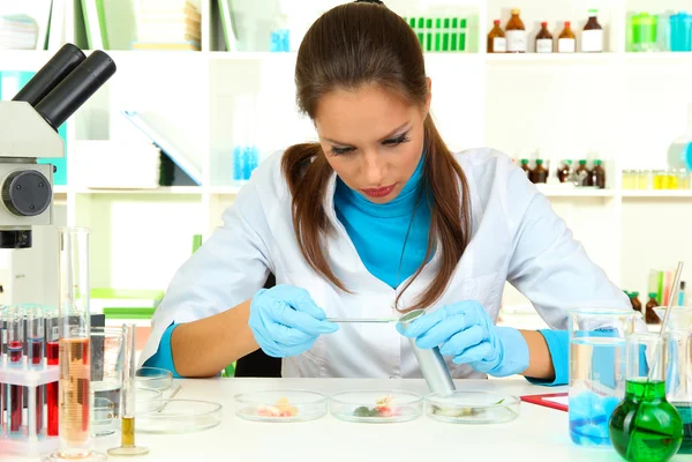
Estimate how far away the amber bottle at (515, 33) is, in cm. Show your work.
Endpoints: (515, 8), (515, 52)
True span ≈ 15.9 cm
Apparent span = 52 - 8 = 44 px
Focal length ≈ 880 px
Distance from the camera = focal length · true span / apparent span = 880 · 15.9 / 44 = 318.0 cm
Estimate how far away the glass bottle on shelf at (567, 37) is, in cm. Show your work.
Endpoints: (566, 20), (566, 53)
True span ≈ 11.7 cm
Apparent span = 53 - 20 = 33 px
Distance from the camera = focal length · true span / apparent span = 880 · 11.7 / 33 = 312.0 cm
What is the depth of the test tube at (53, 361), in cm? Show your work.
Endpoints: (52, 316), (52, 436)
True span ≈ 14.1 cm
Apparent span = 436 - 316 = 120 px
Distance from the camera = focal length · true span / apparent span = 880 · 14.1 / 120 = 103.4 cm
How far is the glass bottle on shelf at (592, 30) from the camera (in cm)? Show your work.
Endpoints: (592, 8), (592, 52)
True span ≈ 15.7 cm
Apparent span = 52 - 8 = 44 px
Distance from the camera = focal length · true span / apparent span = 880 · 15.7 / 44 = 314.0 cm
